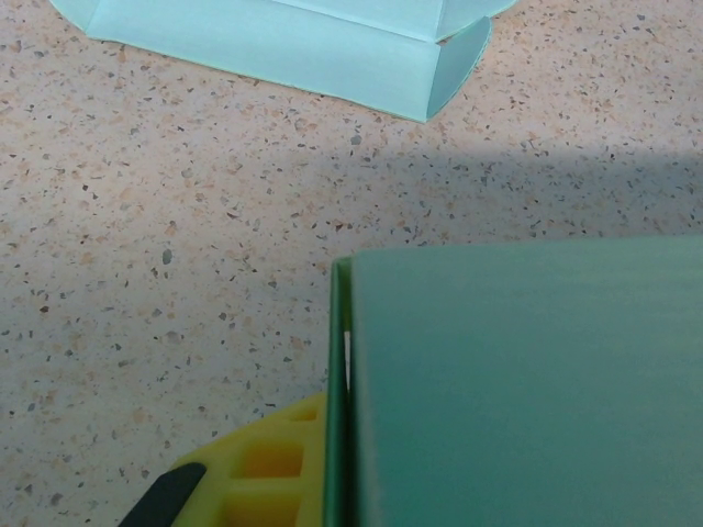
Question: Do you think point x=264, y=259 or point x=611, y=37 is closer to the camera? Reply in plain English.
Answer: Point x=264, y=259 is the nearer one.

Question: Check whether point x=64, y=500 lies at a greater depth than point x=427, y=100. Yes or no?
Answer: no

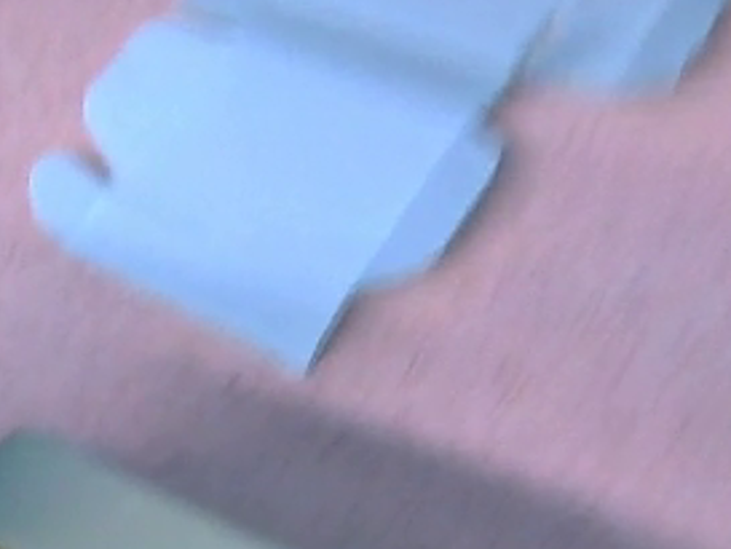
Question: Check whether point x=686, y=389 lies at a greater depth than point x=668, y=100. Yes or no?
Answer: no

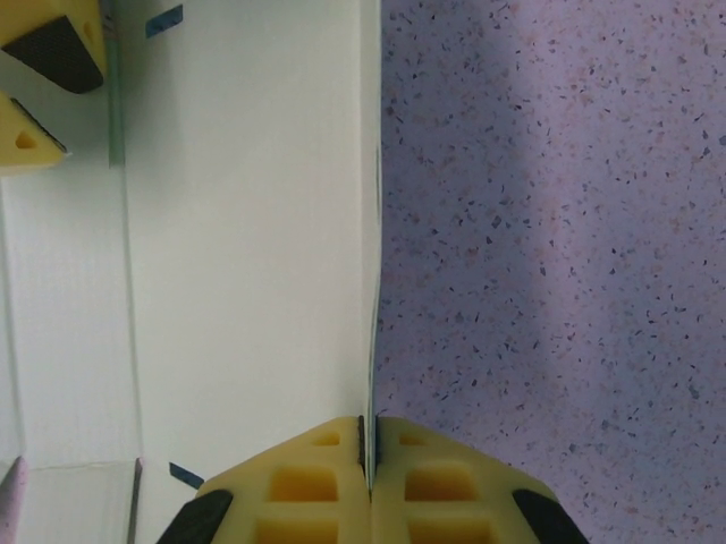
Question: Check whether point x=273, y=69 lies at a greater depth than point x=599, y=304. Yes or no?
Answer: no

